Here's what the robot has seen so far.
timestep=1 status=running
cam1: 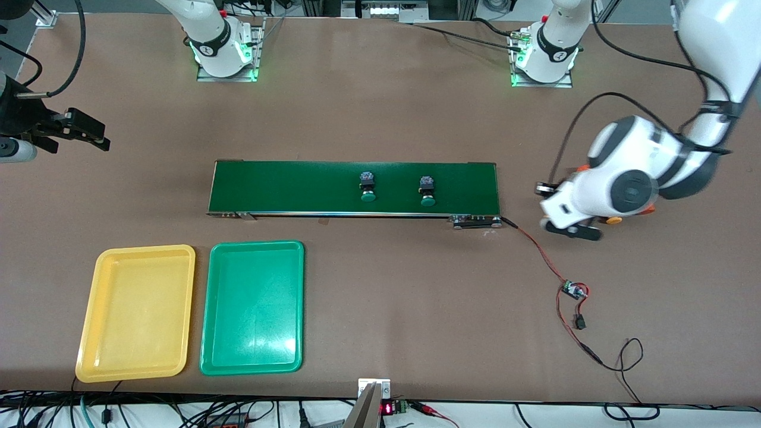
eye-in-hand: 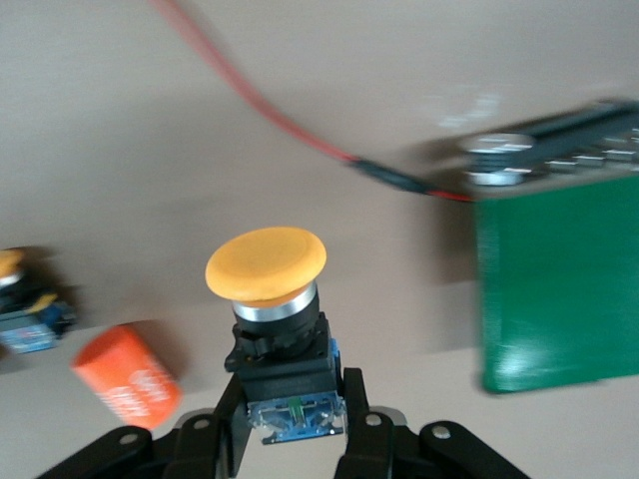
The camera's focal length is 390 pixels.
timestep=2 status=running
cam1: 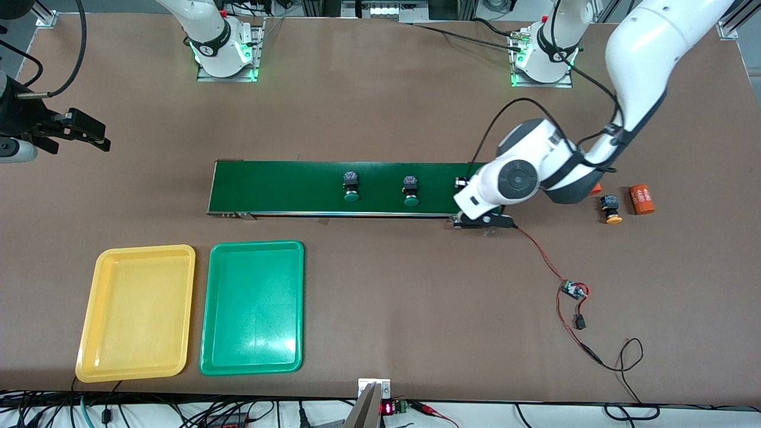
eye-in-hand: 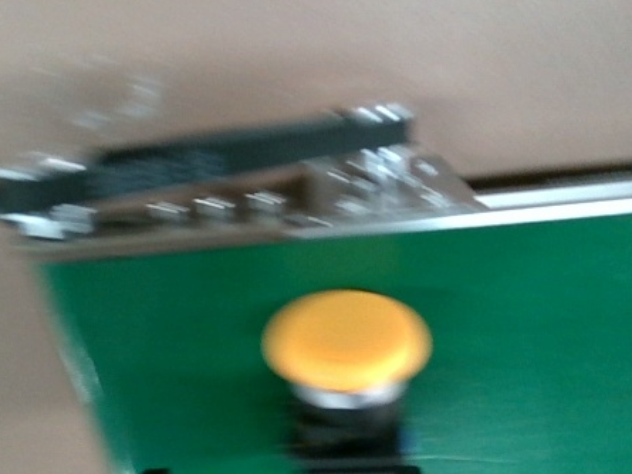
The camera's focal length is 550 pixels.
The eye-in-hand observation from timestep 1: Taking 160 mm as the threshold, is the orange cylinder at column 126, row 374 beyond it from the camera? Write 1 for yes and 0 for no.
1
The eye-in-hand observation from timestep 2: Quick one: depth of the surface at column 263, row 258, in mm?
The camera is 157 mm from the surface at column 263, row 258.
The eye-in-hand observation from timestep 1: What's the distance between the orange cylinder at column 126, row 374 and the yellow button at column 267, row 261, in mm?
About 250 mm, straight-line.
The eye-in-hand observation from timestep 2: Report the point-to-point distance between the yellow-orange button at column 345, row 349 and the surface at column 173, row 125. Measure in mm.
112 mm or so.
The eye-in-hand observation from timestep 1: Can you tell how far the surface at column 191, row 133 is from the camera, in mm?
Roughly 253 mm.
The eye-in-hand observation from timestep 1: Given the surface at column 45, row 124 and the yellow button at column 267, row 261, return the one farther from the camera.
Probably the surface at column 45, row 124.
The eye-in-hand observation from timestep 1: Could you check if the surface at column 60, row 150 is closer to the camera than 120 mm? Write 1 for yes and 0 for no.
0
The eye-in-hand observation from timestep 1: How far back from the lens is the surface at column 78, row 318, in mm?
Somewhere near 326 mm.
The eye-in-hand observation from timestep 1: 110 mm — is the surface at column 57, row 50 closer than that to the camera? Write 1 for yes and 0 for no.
0
